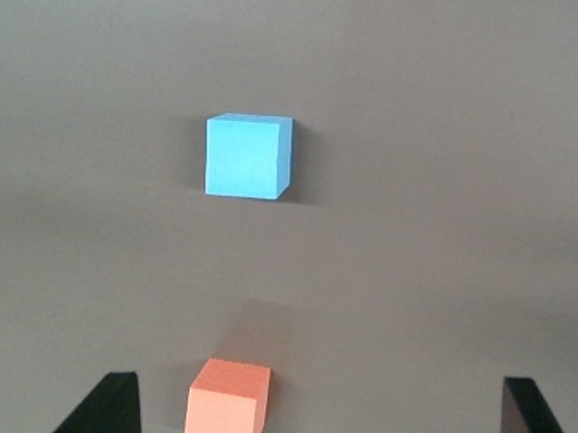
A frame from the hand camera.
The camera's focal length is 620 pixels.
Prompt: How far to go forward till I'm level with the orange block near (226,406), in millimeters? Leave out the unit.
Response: 351

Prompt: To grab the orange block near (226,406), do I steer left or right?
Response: left

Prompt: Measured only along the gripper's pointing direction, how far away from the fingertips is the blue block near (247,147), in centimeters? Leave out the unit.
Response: 32.8

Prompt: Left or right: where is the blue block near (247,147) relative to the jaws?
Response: left

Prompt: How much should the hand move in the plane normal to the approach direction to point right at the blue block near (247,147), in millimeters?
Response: left: 80, up: 37

